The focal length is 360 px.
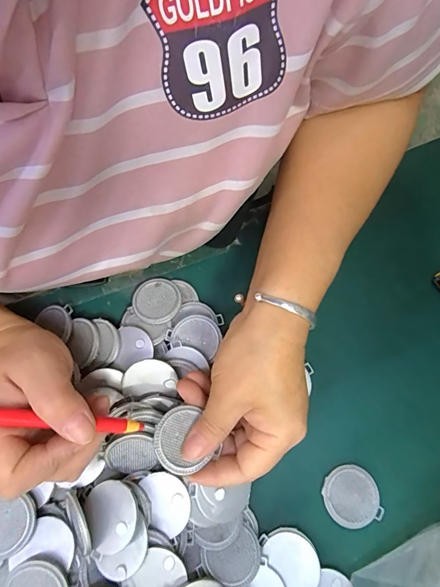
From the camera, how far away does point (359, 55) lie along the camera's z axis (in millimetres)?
197

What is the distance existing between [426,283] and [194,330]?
0.672 feet

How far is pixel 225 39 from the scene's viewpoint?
0.499 feet

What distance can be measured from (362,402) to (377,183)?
0.553 ft

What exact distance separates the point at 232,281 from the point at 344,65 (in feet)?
0.57

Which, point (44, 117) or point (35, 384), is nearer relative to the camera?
point (44, 117)

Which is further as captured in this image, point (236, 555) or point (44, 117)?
point (236, 555)

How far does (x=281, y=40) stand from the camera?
15.9 centimetres

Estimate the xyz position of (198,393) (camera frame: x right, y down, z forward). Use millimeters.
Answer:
(-14, 67, 247)

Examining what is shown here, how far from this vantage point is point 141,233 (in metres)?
0.23

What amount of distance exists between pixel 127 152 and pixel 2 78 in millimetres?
59

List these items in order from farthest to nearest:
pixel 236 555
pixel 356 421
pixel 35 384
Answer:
pixel 356 421, pixel 236 555, pixel 35 384

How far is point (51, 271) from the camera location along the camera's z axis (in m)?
0.23

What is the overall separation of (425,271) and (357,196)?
12.4 cm

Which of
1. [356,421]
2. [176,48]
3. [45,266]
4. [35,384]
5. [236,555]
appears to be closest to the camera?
[176,48]

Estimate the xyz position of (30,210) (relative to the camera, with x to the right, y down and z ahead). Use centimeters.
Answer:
(-9.6, -4.2, 18.5)

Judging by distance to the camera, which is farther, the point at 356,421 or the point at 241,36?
the point at 356,421

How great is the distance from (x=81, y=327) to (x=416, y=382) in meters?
0.27

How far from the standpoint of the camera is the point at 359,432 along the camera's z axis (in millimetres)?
287

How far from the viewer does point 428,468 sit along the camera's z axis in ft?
0.92

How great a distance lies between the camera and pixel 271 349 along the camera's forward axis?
0.21 m

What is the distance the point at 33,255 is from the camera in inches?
8.48

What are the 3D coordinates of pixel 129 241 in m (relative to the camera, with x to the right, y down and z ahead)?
(-0.058, -0.033, 0.232)
